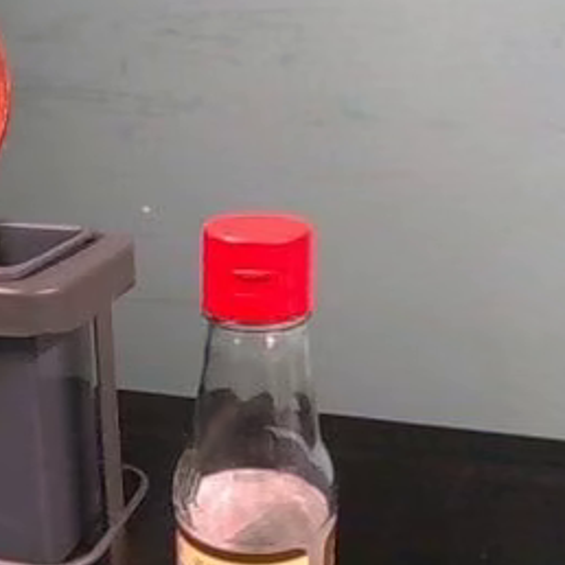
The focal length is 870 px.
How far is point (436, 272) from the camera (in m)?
0.771
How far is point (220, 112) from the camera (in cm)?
76.9
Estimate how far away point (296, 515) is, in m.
0.234
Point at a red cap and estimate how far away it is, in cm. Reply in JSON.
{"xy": [257, 279], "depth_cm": 21.3}
